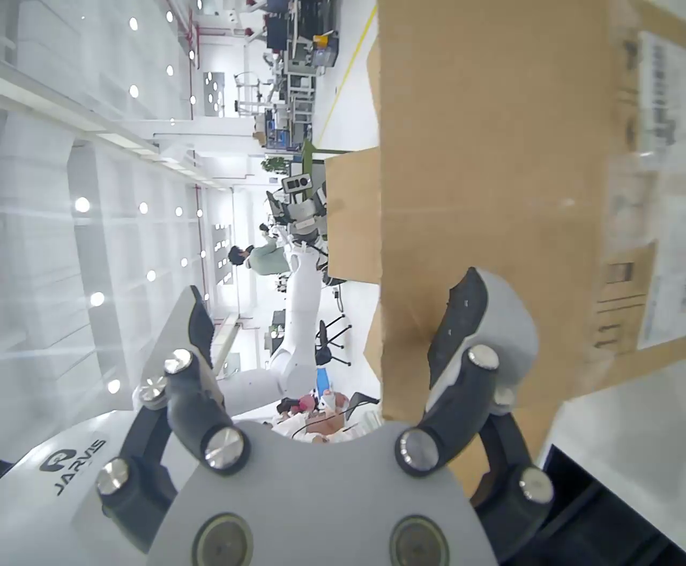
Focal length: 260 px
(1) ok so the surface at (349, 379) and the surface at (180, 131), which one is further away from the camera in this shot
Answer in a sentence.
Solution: For the surface at (349, 379) versus the surface at (180, 131), the deeper object is the surface at (180, 131).
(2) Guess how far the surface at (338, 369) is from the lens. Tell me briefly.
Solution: The surface at (338, 369) is at a depth of 3.81 m.
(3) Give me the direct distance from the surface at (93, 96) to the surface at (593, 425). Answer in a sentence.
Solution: The distance of the surface at (93, 96) from the surface at (593, 425) is about 6.34 m.
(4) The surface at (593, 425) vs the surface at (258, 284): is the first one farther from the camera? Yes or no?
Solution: no
